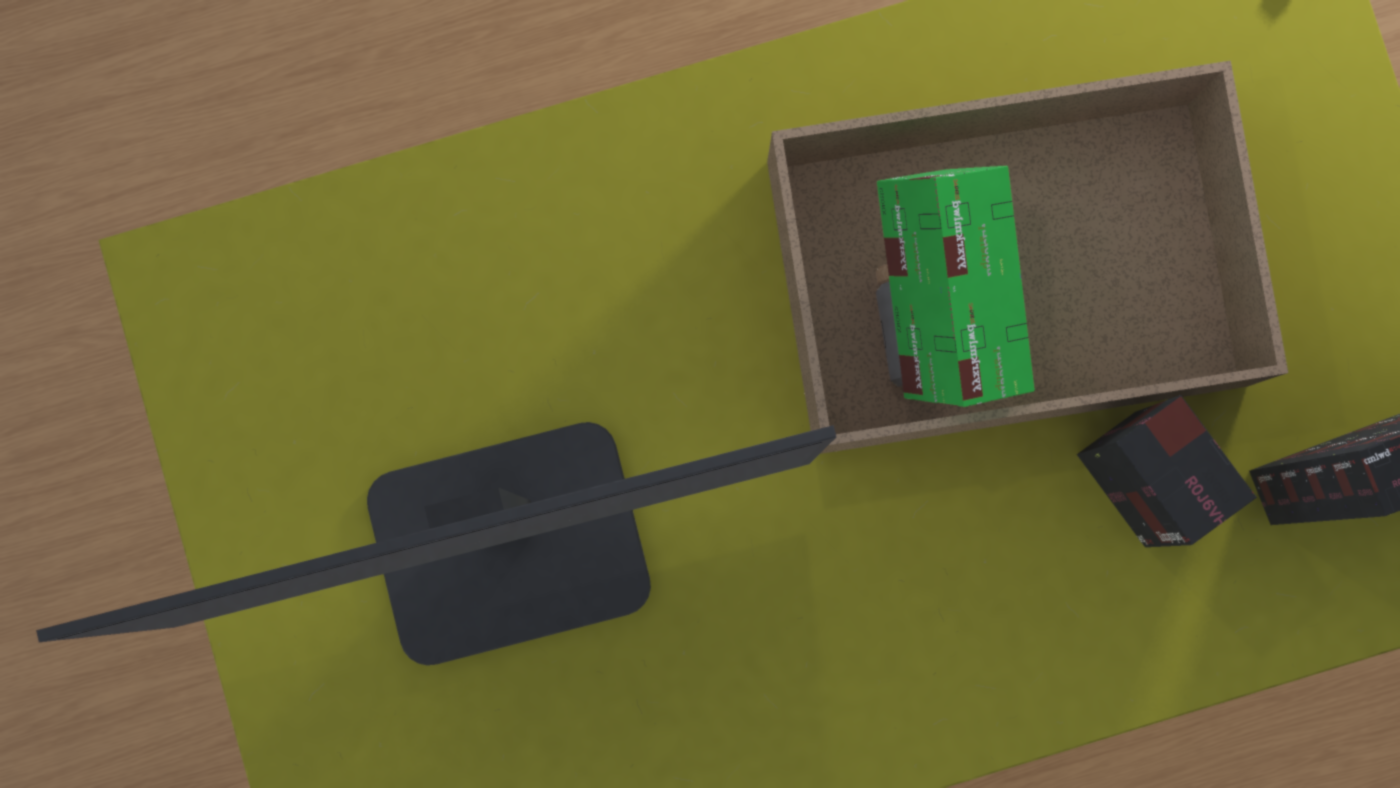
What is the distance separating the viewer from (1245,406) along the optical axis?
1.701 meters

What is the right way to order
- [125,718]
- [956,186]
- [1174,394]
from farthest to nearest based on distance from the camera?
[125,718], [1174,394], [956,186]

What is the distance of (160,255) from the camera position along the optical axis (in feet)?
5.624

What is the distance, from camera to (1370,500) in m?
1.425

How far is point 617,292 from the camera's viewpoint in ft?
5.613

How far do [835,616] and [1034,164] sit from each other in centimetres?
43.1

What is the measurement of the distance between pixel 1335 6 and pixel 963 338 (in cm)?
50.6

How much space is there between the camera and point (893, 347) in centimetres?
165.1

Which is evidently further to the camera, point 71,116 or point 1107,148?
point 71,116

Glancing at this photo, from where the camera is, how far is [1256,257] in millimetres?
1594

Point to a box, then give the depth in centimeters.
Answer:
(956, 285), 152.5 centimeters

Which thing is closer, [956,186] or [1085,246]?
[956,186]

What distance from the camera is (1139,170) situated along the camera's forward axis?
1717 mm

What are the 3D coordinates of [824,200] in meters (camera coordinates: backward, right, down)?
(-1.715, 0.109, -0.169)

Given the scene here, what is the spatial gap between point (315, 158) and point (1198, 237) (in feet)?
3.756

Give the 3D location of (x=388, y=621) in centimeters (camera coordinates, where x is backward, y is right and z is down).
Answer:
(-168.6, -26.7, 19.5)

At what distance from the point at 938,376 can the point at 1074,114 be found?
290 mm

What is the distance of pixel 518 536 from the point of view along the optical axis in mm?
1487
